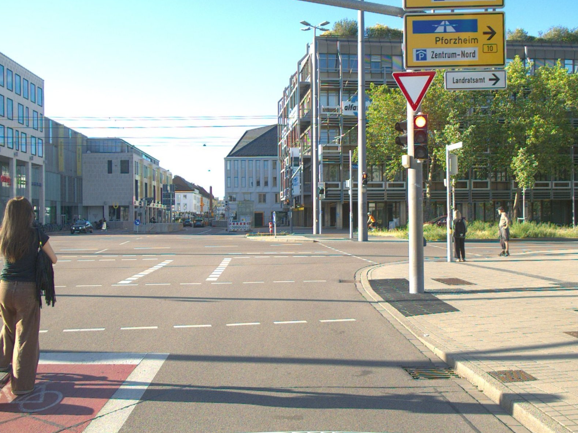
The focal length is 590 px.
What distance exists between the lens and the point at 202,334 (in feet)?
24.6

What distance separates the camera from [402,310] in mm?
9320

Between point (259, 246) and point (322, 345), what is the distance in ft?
62.2

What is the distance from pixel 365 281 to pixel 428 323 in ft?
17.0

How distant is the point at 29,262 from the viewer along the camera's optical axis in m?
4.96

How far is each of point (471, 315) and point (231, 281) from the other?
610cm

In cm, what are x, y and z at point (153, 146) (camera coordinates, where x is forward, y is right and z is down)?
(3692, -850, -418)

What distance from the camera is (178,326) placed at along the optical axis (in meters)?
8.06

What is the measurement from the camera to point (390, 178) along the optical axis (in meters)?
73.3

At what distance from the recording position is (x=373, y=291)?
460 inches

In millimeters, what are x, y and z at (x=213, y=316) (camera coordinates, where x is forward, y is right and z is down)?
(8915, -1140, 1438)

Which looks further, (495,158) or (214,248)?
(495,158)

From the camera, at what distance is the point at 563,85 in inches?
2171

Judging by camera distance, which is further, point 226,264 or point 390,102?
point 390,102

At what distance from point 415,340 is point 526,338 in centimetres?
129

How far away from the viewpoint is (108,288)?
11.9 meters

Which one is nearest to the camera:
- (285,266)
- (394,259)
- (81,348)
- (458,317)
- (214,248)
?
(81,348)

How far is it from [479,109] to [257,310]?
54527 millimetres

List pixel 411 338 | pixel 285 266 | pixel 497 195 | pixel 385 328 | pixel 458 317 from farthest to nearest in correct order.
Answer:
pixel 497 195 → pixel 285 266 → pixel 458 317 → pixel 385 328 → pixel 411 338

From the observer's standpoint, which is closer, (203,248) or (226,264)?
(226,264)

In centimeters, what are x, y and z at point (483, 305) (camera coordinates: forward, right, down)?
(942, 311, 136)

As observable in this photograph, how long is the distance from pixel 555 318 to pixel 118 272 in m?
10.9

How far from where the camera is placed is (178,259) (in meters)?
19.5
